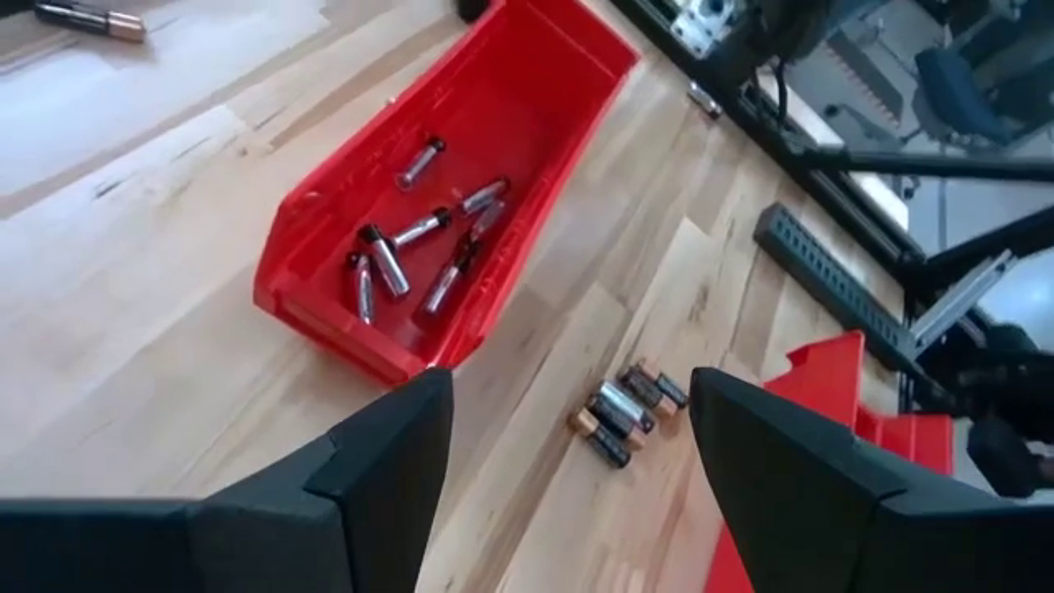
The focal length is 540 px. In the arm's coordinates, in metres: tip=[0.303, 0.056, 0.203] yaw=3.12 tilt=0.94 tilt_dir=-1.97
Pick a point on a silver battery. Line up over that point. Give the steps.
Silver battery: pixel (491, 190)
Where the gripper would land: (362, 513)
Error right in the image ≈ 0.054 m
Error up in the image ≈ 0.221 m
Image right, in the arm's axes = (cos(yaw), sin(yaw)) = (cos(3.12), sin(3.12)) = (-1.000, 0.022)
Image up, in the arm's axes = (-sin(yaw), cos(yaw)) = (-0.022, -1.000)
Move = error right × image right + error up × image up = 0.054 × (-1.000, 0.022) + 0.221 × (-0.022, -1.000) = (-0.059, -0.220) m
New position = tip + move = (0.303, 0.056) + (-0.059, -0.220) = (0.244, -0.164) m
Length of the move = √((-0.059)² + (-0.220)²) = 0.228 m
Lined up to begin with (within 0.02 m)? 0.228 ≥ 0.02, so no
